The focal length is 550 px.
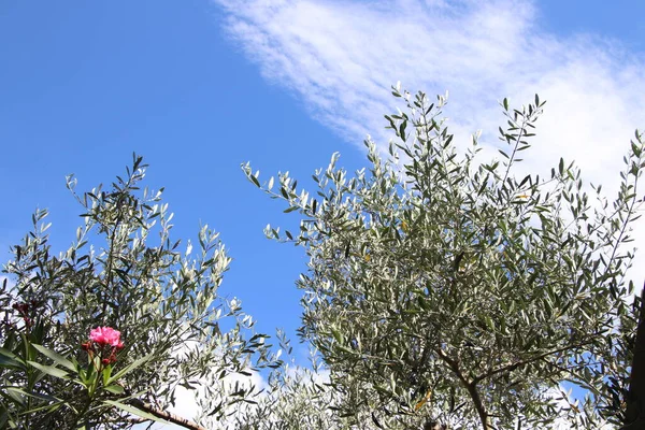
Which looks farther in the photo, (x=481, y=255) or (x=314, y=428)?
(x=314, y=428)

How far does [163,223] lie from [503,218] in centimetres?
343

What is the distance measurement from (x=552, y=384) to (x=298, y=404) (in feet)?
13.3

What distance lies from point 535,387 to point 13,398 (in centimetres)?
475

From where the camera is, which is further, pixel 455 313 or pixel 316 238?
pixel 316 238

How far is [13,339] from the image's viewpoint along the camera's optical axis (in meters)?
3.62

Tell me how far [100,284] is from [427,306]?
2.96m

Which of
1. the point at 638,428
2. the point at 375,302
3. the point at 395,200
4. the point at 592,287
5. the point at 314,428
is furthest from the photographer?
the point at 314,428

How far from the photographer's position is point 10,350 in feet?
11.4

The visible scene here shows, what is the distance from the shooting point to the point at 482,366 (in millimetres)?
5637

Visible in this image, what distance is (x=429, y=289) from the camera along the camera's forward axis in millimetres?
4820

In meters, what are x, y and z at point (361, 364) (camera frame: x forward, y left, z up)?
(5.63, -0.40, -1.53)

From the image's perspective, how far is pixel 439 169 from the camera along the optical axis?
5.45 m

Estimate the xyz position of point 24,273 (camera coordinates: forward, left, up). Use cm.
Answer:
(549, 296, -58)

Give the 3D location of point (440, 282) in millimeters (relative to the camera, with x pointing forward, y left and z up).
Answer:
(5500, -1171, -668)

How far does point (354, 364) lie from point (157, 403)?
1875 mm

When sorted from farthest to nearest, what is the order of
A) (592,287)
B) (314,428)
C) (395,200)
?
(314,428), (395,200), (592,287)

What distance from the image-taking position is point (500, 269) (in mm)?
4906

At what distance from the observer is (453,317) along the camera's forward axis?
483cm

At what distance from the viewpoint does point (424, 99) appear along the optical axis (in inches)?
229

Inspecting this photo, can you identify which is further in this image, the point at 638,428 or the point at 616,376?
the point at 616,376

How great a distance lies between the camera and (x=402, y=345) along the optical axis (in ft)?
17.5

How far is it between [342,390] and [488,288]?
2492 mm
